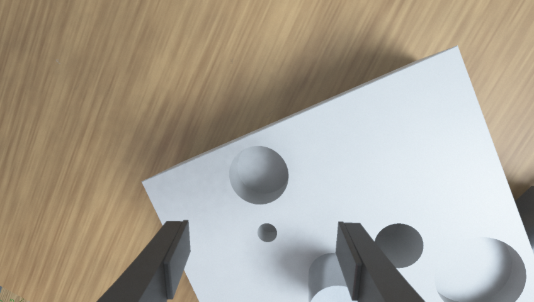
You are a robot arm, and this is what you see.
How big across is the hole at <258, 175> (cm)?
4

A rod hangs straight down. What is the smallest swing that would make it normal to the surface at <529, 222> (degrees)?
90

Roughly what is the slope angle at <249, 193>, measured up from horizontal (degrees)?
90

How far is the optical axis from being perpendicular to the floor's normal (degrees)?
79

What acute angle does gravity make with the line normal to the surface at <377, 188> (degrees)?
0

